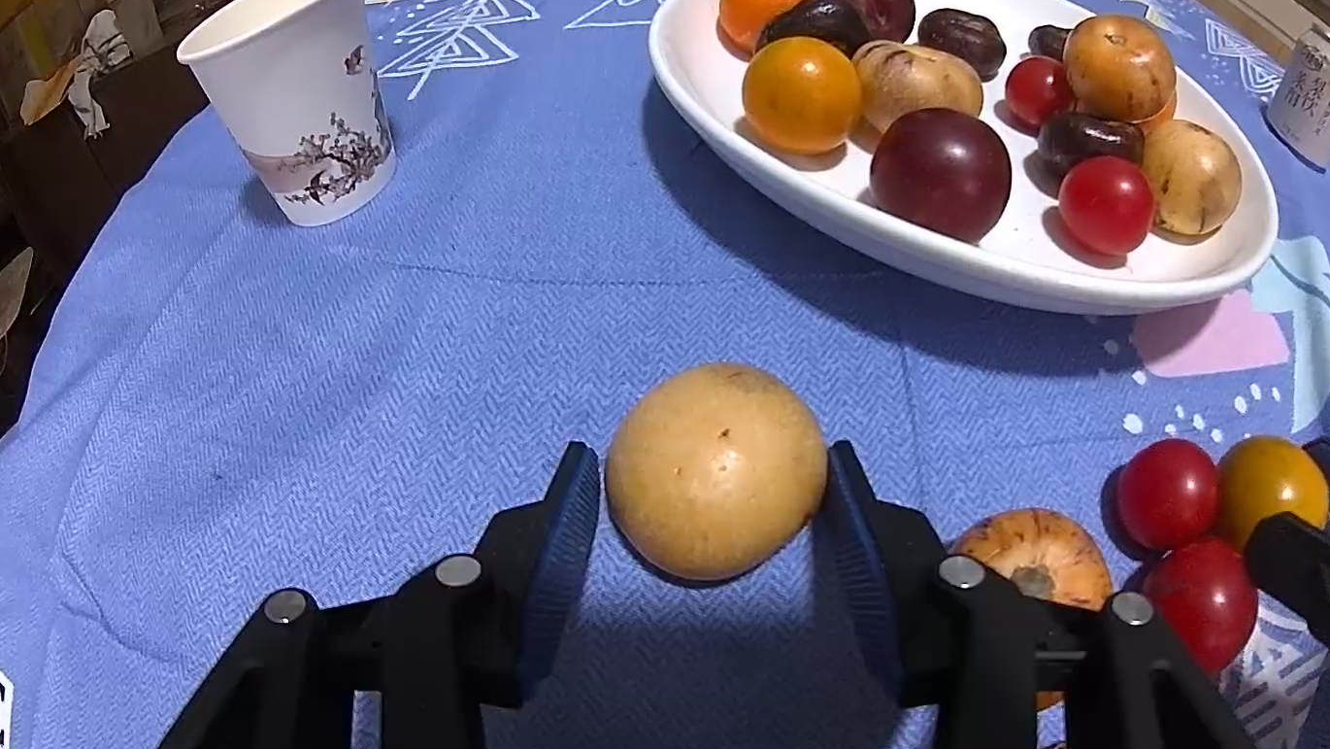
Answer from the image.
Using clock directions with 12 straight ahead, is the white oval plate at (1018, 265) nearer 3 o'clock or 9 o'clock for someone behind the camera facing the same way?
=> 3 o'clock
If the tan round fruit at (716, 462) were spun around to face directly toward the white paper cup at (280, 59), which side of the picture would it be facing, right or left?
=> left
Suppose a gust pushed the tan round fruit at (716, 462) rightward in the camera's view. Would that bring it nearer to the white paper cup at (280, 59) side to side?
=> no
